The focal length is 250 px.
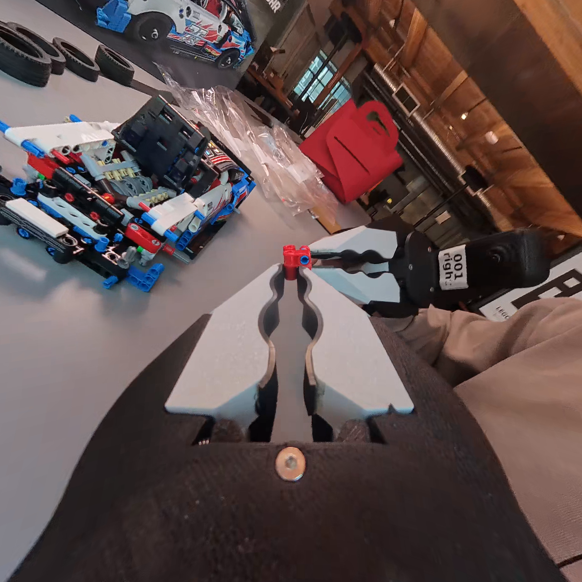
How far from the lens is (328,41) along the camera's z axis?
497.2cm

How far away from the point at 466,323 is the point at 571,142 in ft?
14.149

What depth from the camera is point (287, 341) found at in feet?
0.866

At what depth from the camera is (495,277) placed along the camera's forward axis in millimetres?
201

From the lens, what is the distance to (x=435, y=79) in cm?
482.8

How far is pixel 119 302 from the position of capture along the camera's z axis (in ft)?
0.535

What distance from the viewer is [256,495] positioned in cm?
4.6

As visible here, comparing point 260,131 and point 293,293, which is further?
point 260,131

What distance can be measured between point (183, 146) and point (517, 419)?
0.365m

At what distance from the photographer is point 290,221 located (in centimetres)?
51.3

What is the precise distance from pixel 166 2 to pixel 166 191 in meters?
0.435

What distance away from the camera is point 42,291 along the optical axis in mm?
137

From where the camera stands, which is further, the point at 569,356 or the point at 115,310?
the point at 569,356

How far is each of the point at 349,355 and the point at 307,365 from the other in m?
0.014

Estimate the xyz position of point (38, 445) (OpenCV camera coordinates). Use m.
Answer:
(-0.102, 0.063, 0.102)

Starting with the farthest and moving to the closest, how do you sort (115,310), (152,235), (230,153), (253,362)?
(230,153) > (152,235) > (115,310) > (253,362)

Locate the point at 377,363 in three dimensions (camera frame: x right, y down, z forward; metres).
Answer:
(0.027, 0.022, 0.076)

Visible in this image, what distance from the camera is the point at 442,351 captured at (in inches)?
15.67

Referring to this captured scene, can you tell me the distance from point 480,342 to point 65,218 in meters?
0.491

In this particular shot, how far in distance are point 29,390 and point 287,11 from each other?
21.571 feet

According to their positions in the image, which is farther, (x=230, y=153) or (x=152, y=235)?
(x=230, y=153)

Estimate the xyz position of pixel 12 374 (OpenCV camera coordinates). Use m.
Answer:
(-0.121, 0.036, 0.110)

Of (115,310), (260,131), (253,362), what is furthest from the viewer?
(260,131)
